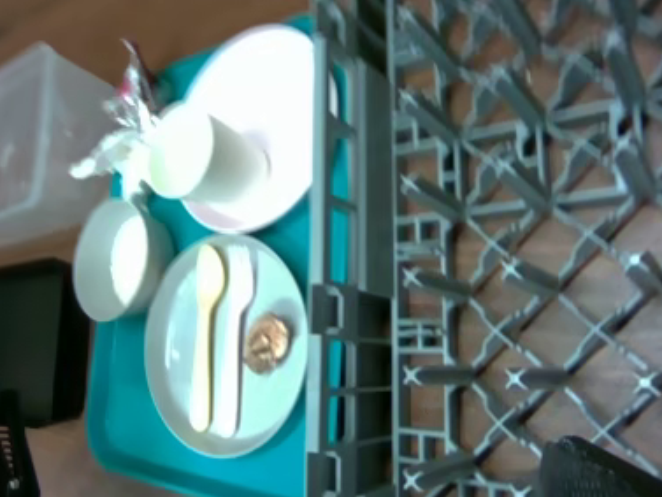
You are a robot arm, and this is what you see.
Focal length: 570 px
**Question:** To centre the white cup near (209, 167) in a zoomed-in view, which direction should the view window pan, right or left?
[A] left [B] right
**Answer:** A

**Question:** Moving the white cup away from the photo's centre by pulling: which side is the puller on, right or left?
[A] left [B] right
**Answer:** A

